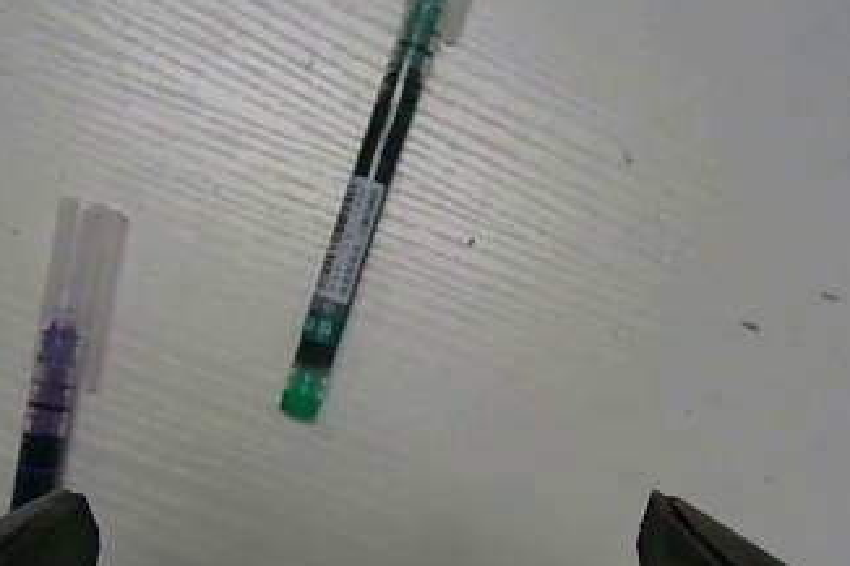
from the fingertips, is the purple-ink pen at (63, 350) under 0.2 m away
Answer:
yes
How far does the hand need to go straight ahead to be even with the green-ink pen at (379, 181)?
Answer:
It's 11.4 cm.
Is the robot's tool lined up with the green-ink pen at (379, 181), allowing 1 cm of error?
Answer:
no
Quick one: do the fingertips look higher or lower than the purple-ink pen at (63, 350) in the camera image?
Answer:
The fingertips are lower in the camera image.
